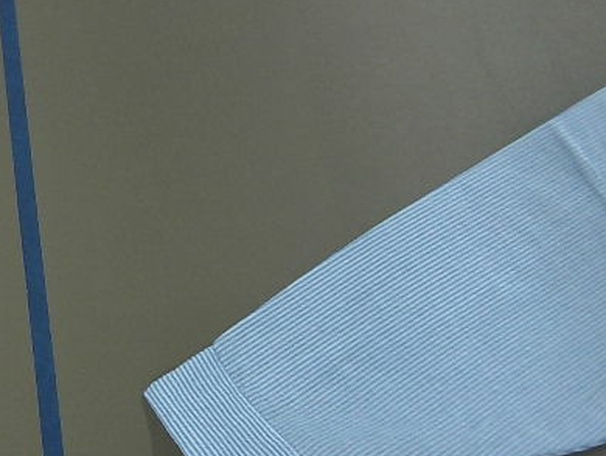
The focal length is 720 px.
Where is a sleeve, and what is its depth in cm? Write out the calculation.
Pixel: (502, 326)
Edges: (410, 206), (560, 455)
Size in the image = sqrt((560 - 410)^2 + (455 - 206)^2) = 291 px
True size ≈ 15.0 cm
Distance from the camera = focal length * true size / size in the image = 720 * 15.0 / 291 = 37.1 cm
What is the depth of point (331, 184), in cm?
40.3
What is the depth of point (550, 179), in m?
0.410
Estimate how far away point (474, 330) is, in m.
0.383
